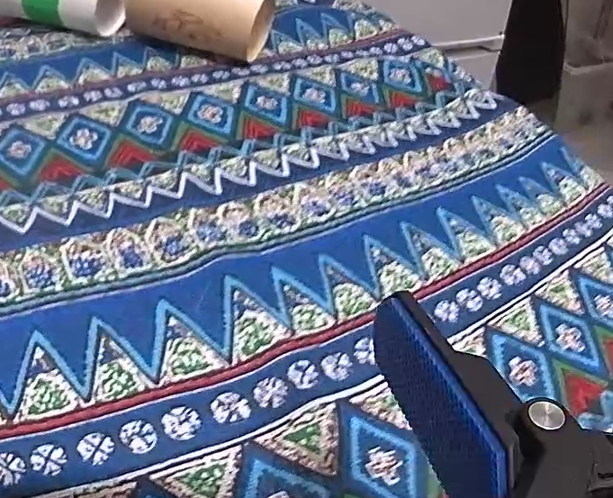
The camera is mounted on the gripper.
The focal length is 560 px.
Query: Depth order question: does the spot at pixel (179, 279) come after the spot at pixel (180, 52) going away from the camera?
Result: No.
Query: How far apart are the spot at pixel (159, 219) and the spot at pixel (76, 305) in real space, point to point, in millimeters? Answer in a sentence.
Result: It comes to 57 mm.
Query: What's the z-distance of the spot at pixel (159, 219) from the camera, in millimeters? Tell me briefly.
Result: 232 mm or so.
